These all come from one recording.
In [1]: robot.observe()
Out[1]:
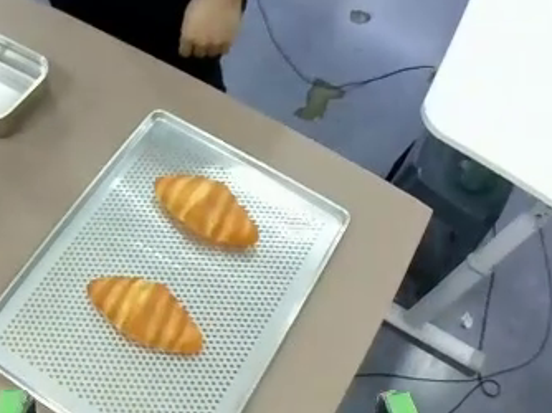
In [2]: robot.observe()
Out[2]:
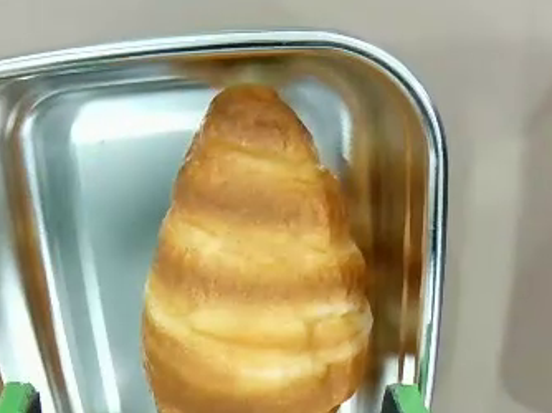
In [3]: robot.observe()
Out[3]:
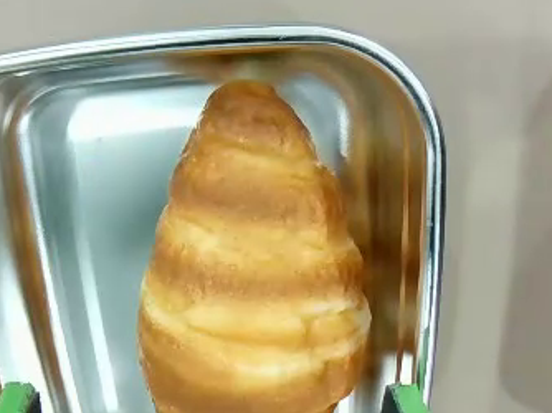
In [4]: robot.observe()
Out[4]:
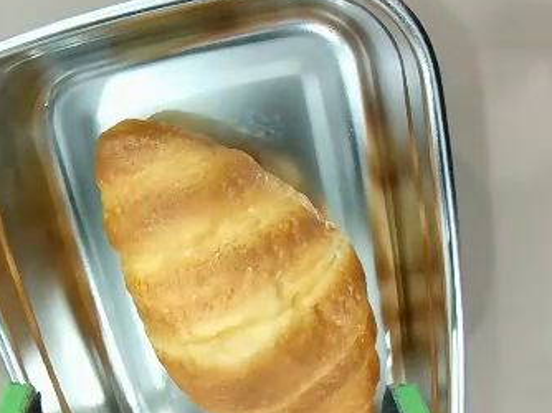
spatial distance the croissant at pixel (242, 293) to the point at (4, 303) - 0.07 metres
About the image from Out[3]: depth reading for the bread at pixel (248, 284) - 0.15 metres
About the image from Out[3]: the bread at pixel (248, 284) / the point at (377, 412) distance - 0.08 metres
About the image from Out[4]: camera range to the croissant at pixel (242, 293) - 0.16 metres
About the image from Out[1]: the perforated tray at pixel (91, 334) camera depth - 0.66 metres
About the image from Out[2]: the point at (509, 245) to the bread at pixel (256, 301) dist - 0.10 metres
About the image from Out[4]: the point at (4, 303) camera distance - 0.16 metres
